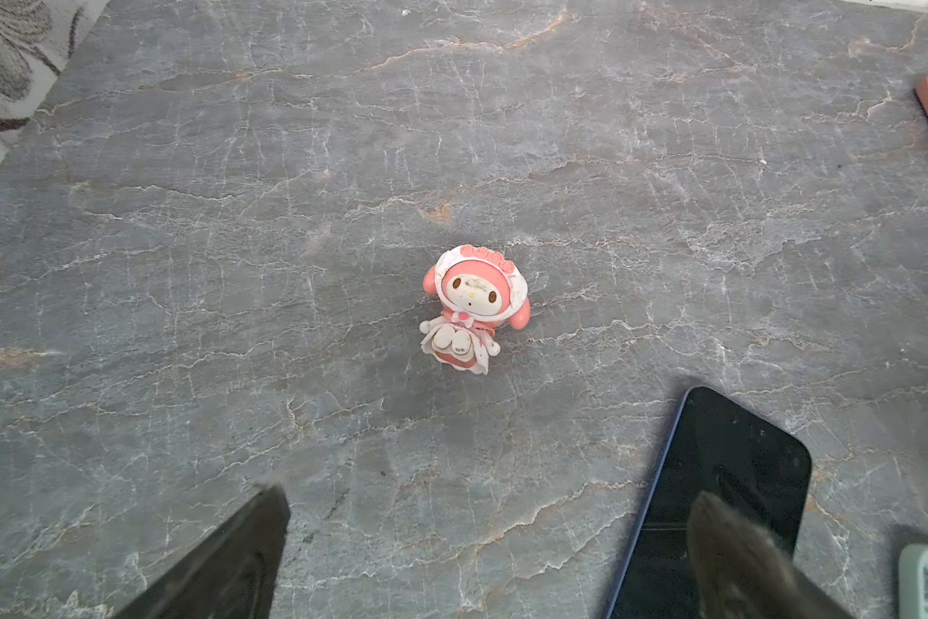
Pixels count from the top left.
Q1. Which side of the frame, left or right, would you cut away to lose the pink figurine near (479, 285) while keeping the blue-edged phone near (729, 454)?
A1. Left.

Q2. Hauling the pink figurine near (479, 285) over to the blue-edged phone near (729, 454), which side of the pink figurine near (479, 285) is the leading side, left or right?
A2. Right.

